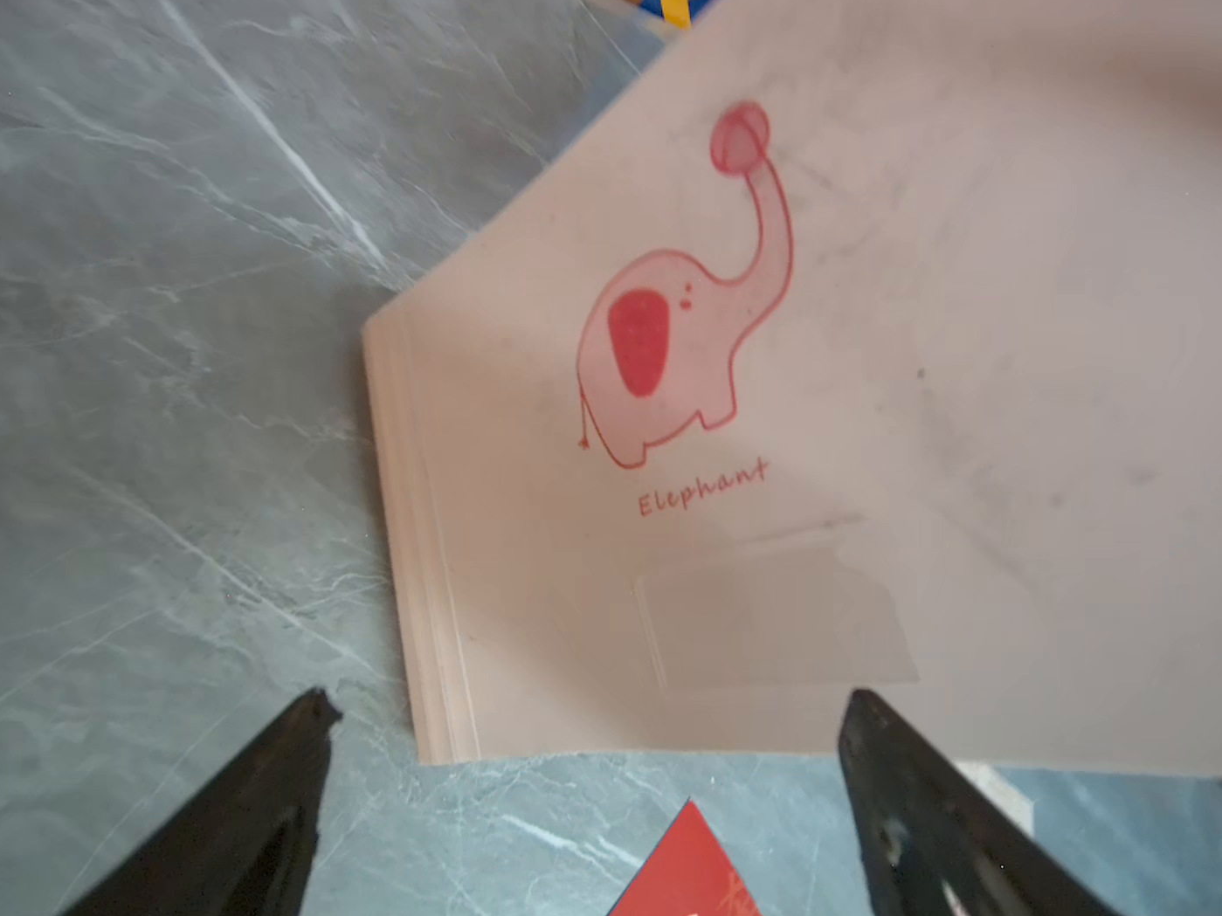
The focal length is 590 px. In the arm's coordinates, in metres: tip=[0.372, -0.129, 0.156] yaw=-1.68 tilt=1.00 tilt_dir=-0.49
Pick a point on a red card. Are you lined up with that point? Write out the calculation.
Red card: pixel (688, 886)
Where the gripper would land if lowered vertically: (390, 700)
Offset right in the picture ~ 0.127 m
Offset up in the picture ~ -0.065 m
Picture right, in the arm's axes = (cos(yaw), sin(yaw)) = (cos(-1.68), sin(-1.68)) = (-0.109, -0.994)
Picture up, in the arm's axes = (-sin(yaw), cos(yaw)) = (0.994, -0.109)
Move = offset right * picture right + offset up * picture up = 0.127 * (-0.109, -0.994) + (-0.065) * (0.994, -0.109) = (-0.078, -0.119) m
New position = tip + move = (0.372, -0.129) + (-0.078, -0.119) = (0.294, -0.248) m
Distance to move = sqrt((-0.078)**2 + (-0.119)**2) = 0.142 m
Lined up (within 0.02 m)? 0.142 >= 0.02, so no
